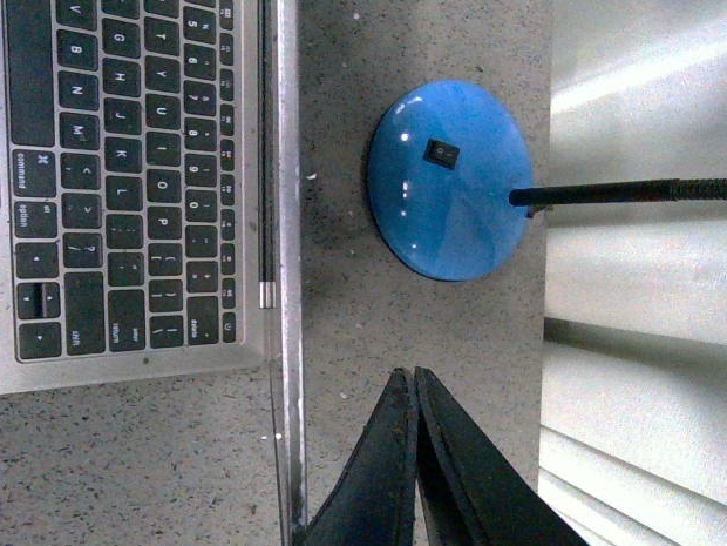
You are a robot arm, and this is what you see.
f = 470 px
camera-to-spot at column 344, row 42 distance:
29.3 cm
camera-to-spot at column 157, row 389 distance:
25.1 cm
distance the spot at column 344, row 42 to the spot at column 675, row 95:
21.4 cm
